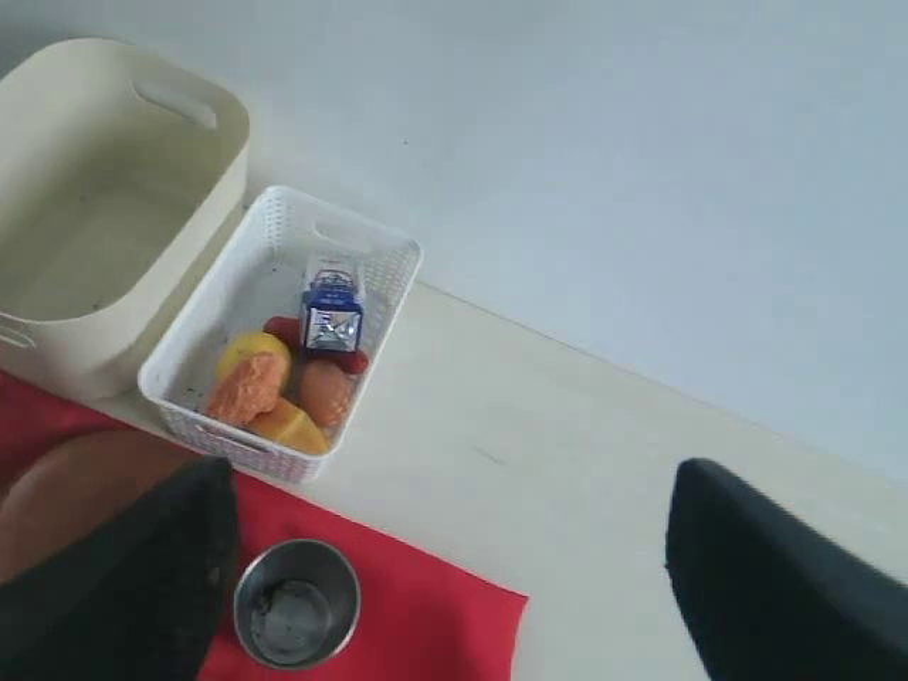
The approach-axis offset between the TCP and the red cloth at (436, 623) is 29.3 cm.
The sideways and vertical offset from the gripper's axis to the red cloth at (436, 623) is 0.9 cm to the left and 31.1 cm down.
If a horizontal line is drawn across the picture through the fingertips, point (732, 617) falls below it.
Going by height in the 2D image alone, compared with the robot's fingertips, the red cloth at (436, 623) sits lower.
